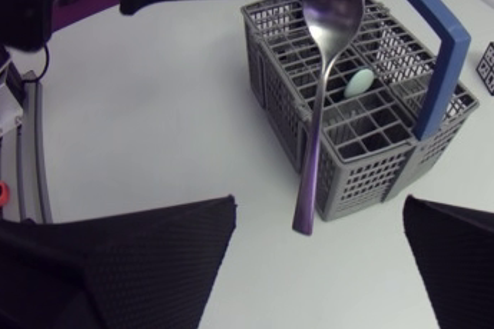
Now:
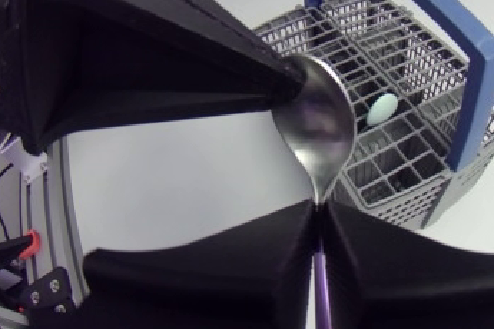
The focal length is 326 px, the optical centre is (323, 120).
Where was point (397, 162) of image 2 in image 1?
[370, 128]
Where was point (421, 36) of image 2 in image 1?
[395, 30]
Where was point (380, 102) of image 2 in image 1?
[358, 75]
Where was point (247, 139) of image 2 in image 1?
[221, 110]
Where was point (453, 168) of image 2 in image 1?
[418, 137]
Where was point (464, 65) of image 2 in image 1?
[432, 56]
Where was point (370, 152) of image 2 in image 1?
[347, 117]
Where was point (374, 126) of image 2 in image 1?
[350, 97]
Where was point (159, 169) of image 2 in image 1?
[134, 131]
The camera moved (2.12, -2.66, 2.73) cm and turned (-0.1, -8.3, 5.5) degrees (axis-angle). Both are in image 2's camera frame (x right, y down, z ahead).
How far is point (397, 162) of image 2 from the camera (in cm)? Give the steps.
Same point in image 1: (370, 128)
Lens distortion: small
Without the rotation = (370, 128) rotated by (0.1, 8.3, -5.5) degrees = (420, 121)
Parallax in y = 121 - 162 = -41 px
Pixels from centre = 121 - 120 = 1 px
Depth = (focal length · move down - pixels from centre · move ahead) / parallax = (326 · (-2.66) - 1 · 2.73) / (-41) = (-867.16 - 2.73) / (-41) = -869.89 / (-41) = 21.2 cm
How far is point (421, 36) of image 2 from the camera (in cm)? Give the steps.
Same point in image 1: (395, 30)
Lens distortion: too large to triangulate
Depth by eye ≈ 28.7 cm
